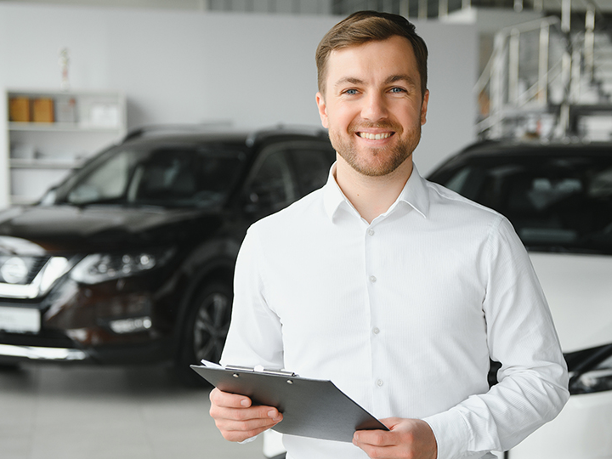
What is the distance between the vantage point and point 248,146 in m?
5.14

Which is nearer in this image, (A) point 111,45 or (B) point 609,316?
(B) point 609,316

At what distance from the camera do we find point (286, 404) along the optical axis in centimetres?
129

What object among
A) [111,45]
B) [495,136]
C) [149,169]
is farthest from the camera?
[495,136]

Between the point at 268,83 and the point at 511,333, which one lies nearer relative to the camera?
the point at 511,333

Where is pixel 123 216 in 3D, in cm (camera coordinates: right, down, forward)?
(-101, -7, 458)

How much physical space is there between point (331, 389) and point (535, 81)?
1221 centimetres

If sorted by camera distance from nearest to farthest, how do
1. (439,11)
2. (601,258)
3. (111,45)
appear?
1. (601,258)
2. (111,45)
3. (439,11)

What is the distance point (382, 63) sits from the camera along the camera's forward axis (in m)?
1.36

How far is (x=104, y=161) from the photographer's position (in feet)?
17.8

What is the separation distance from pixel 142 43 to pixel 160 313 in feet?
18.4

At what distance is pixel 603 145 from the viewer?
364 cm

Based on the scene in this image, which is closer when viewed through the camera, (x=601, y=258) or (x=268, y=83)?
(x=601, y=258)

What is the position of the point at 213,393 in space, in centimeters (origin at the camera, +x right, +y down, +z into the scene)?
(-15, 27, 137)

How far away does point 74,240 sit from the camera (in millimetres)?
4231

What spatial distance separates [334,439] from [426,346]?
0.72 ft

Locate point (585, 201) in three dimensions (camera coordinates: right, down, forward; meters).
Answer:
(1.24, -0.12, 3.58)

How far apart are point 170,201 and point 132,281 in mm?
915

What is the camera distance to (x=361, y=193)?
1463 millimetres

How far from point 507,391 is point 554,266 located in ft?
5.28

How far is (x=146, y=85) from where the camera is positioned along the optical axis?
30.2 feet

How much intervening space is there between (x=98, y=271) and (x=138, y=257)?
22 centimetres

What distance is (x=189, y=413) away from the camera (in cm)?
424
